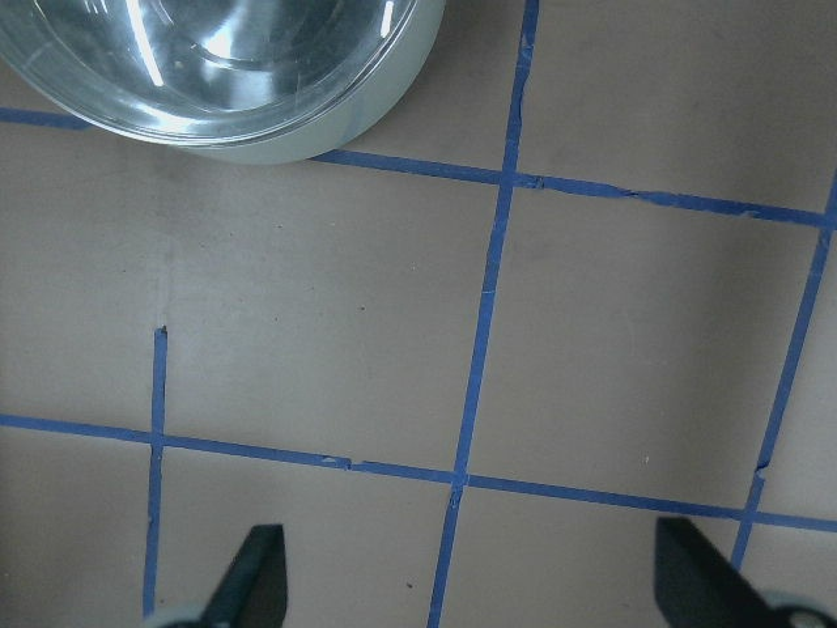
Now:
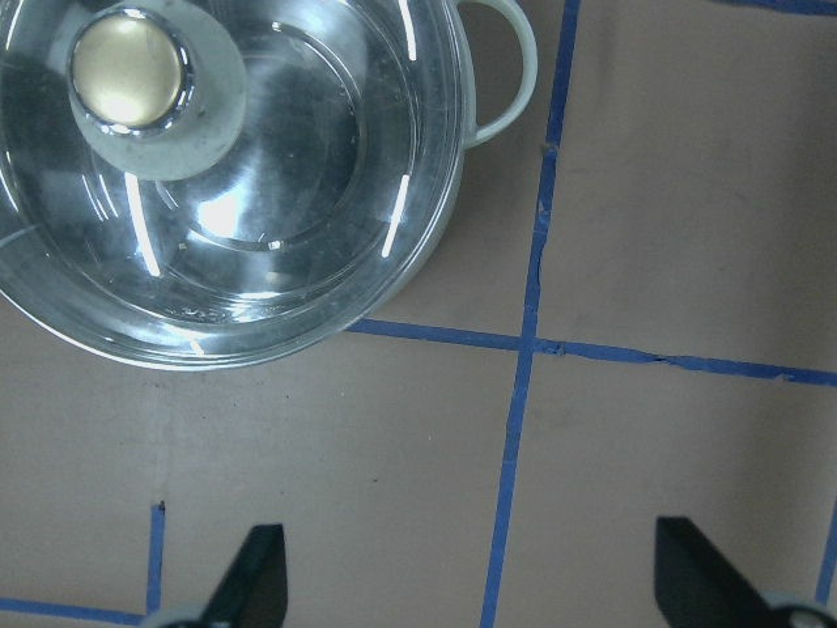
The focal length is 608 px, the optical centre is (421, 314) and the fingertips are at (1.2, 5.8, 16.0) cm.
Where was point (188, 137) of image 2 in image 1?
out of view
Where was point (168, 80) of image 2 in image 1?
out of view
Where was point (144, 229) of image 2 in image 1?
[145, 39]
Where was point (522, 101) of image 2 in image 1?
out of view
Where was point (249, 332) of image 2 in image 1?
[241, 119]
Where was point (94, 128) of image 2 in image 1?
out of view
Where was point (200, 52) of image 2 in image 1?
out of view
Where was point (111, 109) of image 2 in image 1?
out of view
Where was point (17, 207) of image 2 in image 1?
out of view
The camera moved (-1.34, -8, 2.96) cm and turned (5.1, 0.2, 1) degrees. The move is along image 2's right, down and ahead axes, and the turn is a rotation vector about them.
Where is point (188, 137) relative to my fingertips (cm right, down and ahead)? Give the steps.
In image 1: out of view, so can't triangulate
Depth by eye ≈ 23.5 cm
Right of the camera = (x − centre x) × depth ÷ focal length = (188 − 421) × 23.5 ÷ 608 = -9.0 cm
Down from the camera = (y − centre y) × depth ÷ focal length = (137 − 314) × 23.5 ÷ 608 = -6.8 cm
Offset = (right, down, depth) − fingertips = (-9.0, -6.8, 23.5) − (1.2, 5.8, 16.0) = (-10.2, -12.6, 7.5) cm
Between the fingers? no
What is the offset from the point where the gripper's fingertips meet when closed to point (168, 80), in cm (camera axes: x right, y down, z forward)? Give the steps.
In image 1: out of view, so can't triangulate
Depth by eye ≈ 21.4 cm
Right of the camera = (x − centre x) × depth ÷ focal length = (168 − 421) × 21.4 ÷ 608 = -8.9 cm
Down from the camera = (y − centre y) × depth ÷ focal length = (80 − 314) × 21.4 ÷ 608 = -8.2 cm
Offset = (right, down, depth) − fingertips = (-8.9, -8.2, 21.4) − (1.2, 5.8, 16.0) = (-10.1, -14.0, 5.4) cm
Between the fingers? no
